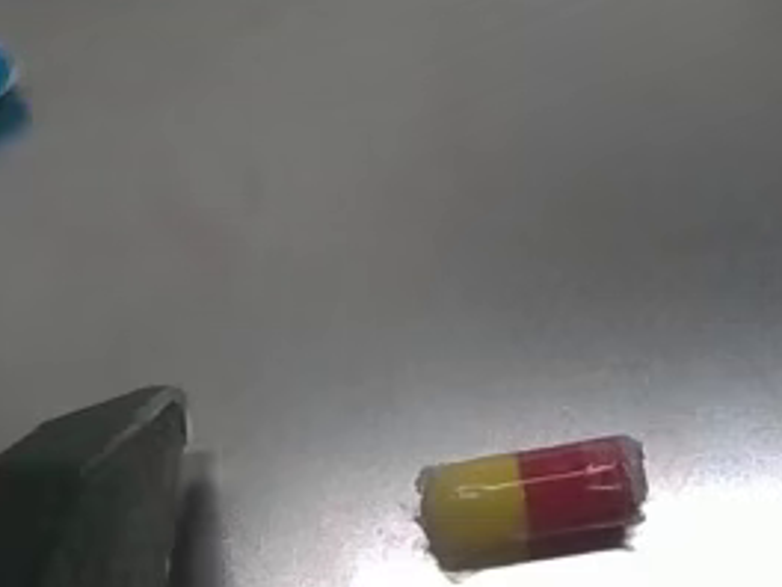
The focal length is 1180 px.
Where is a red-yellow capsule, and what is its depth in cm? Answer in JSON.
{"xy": [487, 505], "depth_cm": 10.0}
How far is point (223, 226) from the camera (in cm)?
12.4
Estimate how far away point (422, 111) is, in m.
0.130
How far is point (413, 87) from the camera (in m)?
0.132
